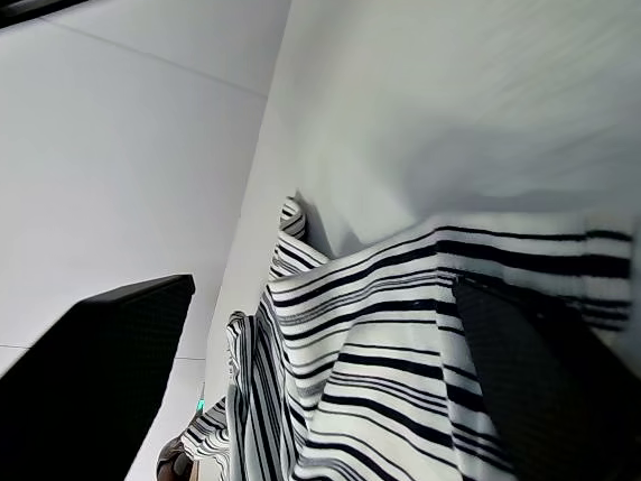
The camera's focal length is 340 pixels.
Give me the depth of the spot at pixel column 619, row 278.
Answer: 7.7 cm
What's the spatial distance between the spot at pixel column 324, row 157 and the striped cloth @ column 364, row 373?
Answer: 21.4 cm
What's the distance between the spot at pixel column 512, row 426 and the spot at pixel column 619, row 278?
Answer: 4.4 cm
